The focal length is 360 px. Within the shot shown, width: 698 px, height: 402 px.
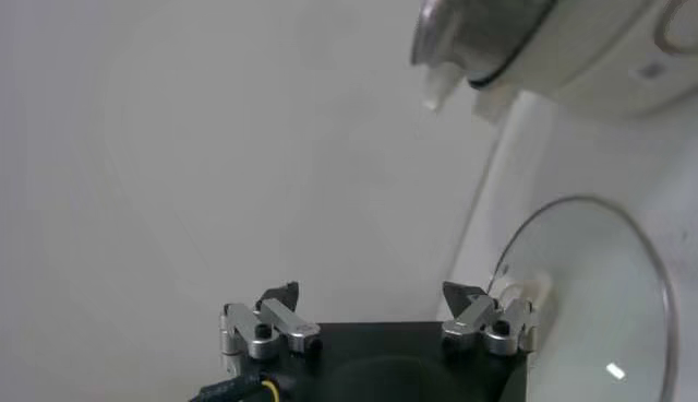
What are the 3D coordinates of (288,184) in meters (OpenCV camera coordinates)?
(-0.119, -0.045, 0.705)

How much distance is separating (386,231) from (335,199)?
0.396ft

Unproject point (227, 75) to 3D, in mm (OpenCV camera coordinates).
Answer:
(-224, -240, 660)

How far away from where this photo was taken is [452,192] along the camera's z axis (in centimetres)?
69.9

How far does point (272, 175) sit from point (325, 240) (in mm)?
168

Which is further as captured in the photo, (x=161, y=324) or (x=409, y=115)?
(x=161, y=324)

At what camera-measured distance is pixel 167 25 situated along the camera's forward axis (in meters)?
0.648

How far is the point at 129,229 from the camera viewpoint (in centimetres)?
74.2

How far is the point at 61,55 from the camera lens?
0.661m

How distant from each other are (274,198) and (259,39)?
291 mm

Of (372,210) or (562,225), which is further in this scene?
(372,210)

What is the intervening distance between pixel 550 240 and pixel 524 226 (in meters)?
0.071

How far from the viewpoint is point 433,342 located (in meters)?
0.162

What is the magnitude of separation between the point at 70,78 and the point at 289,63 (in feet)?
1.369

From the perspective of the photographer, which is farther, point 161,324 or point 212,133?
point 161,324

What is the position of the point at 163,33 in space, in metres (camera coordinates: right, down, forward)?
(-0.339, -0.315, 0.650)

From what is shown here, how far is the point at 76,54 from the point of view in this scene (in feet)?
2.157

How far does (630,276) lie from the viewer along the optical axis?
0.300 meters

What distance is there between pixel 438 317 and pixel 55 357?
878 millimetres

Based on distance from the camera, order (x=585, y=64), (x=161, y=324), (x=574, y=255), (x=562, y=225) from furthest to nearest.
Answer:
(x=161, y=324) > (x=562, y=225) > (x=574, y=255) > (x=585, y=64)

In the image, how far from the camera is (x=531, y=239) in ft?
1.511

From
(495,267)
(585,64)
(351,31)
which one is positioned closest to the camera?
(585,64)

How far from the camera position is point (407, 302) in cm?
75.9
